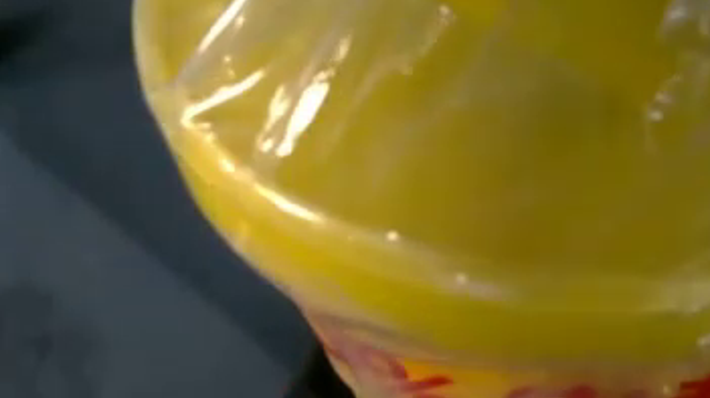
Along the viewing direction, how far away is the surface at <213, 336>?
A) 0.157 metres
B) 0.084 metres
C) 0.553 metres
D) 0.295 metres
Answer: D
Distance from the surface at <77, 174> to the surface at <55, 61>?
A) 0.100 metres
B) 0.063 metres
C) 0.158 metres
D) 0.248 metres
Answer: A
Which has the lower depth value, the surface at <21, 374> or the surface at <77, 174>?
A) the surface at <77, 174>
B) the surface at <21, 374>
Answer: B
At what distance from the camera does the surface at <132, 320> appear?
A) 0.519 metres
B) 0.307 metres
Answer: B
